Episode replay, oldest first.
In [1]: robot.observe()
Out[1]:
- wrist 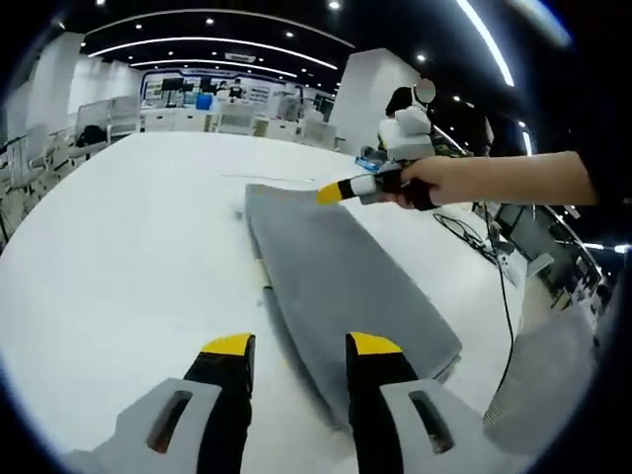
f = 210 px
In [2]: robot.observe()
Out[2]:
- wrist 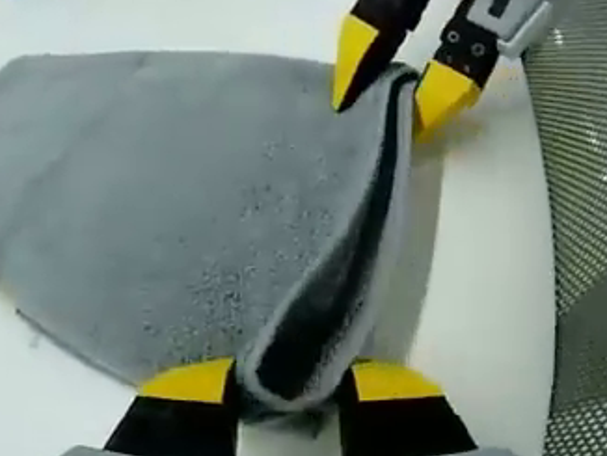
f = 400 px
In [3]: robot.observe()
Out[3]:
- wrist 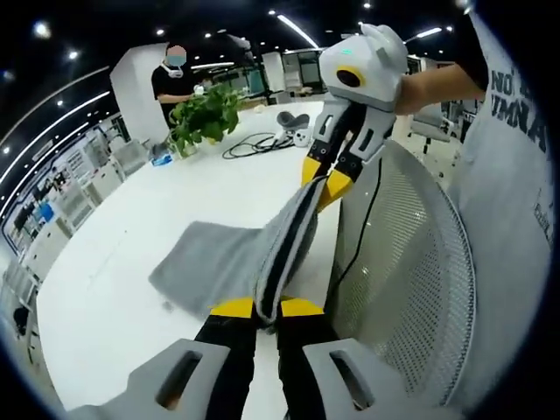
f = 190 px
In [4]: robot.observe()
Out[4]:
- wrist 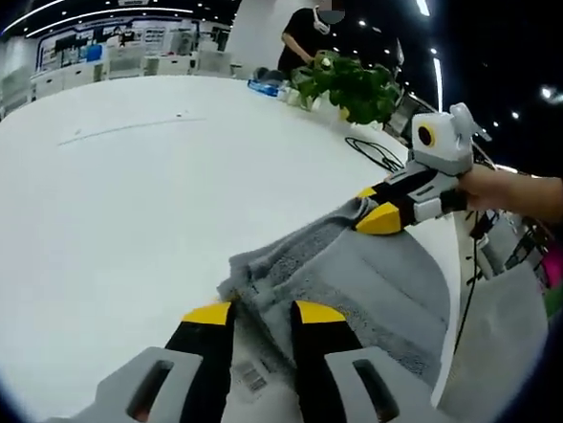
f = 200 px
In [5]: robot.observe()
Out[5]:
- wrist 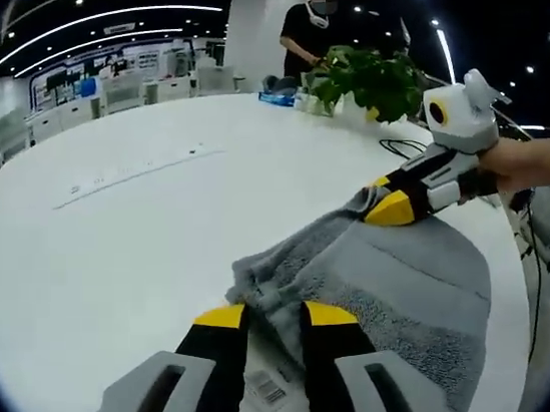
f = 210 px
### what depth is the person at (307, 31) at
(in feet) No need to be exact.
around 4 ft

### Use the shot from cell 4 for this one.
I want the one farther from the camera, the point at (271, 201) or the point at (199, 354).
the point at (271, 201)

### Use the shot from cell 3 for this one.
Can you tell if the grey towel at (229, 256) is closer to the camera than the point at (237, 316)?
no

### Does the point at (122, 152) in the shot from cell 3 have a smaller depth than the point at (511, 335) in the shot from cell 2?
no

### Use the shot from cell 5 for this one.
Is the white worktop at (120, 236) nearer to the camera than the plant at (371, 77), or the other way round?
the white worktop

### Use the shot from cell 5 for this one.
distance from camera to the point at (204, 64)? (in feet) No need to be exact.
around 8 ft

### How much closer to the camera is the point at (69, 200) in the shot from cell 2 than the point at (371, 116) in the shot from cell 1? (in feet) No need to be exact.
8 ft

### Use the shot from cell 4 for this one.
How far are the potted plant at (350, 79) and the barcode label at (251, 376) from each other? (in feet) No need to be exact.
around 2 ft

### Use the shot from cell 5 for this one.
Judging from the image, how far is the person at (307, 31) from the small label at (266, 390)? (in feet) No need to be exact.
around 6 ft

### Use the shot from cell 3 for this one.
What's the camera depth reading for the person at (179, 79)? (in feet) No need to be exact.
around 4 ft

